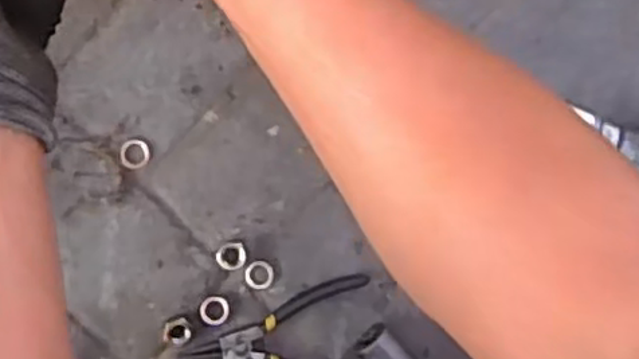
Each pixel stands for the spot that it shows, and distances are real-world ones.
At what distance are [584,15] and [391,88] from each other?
485 millimetres

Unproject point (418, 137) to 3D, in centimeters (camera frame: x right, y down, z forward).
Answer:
(3.3, -1.4, 30.0)

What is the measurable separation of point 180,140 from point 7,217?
0.315m

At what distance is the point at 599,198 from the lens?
28.5cm

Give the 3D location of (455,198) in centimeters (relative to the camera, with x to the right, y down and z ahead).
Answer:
(4.5, 0.7, 29.6)

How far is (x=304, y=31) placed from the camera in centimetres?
31.3

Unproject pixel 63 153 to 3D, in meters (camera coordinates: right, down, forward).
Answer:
(-0.183, -0.018, 0.598)

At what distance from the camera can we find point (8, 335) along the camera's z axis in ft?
1.002

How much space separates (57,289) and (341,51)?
14.6 cm

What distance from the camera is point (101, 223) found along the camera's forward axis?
605mm

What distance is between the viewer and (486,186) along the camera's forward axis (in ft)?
0.955

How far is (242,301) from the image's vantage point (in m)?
0.632

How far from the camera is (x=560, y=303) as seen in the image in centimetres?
28.3

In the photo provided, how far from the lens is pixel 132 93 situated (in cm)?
62.2

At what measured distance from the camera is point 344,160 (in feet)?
1.062
